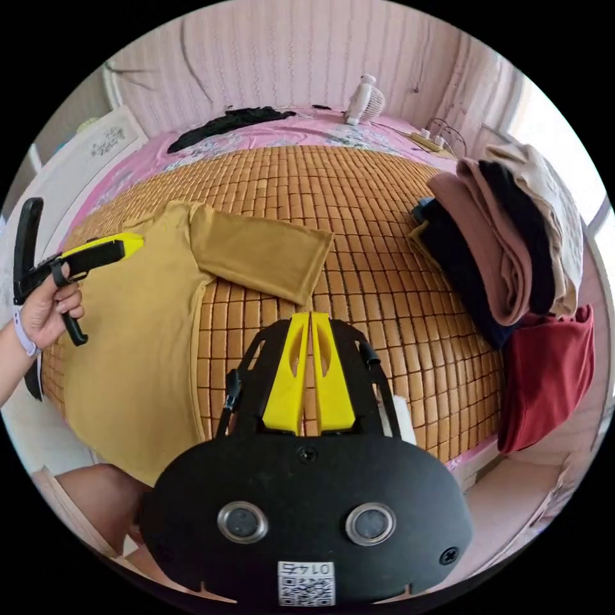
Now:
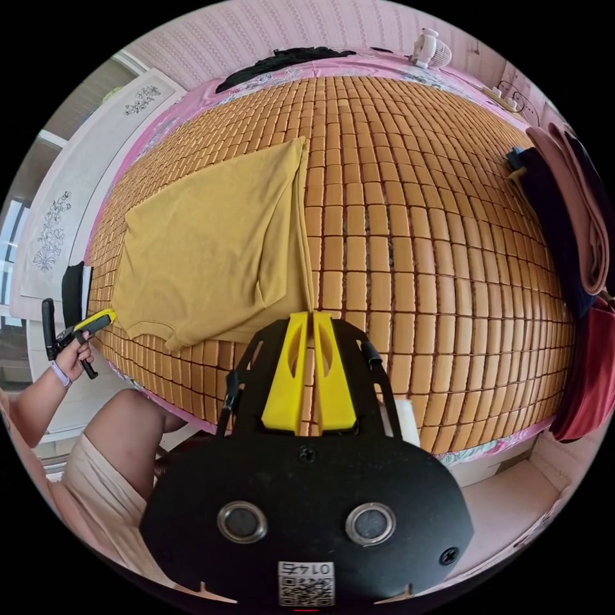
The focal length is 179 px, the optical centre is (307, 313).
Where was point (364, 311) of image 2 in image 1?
hidden
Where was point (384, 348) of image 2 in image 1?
hidden
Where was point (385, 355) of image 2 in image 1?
hidden
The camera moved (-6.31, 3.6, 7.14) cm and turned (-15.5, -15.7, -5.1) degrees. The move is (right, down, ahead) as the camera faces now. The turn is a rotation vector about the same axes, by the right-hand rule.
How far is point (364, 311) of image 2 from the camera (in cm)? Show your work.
Same point in image 1: hidden, so can't triangulate
Estimated depth ≈ 18.5 cm
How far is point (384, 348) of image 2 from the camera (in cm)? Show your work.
Same point in image 1: hidden, so can't triangulate
Estimated depth ≈ 17.6 cm
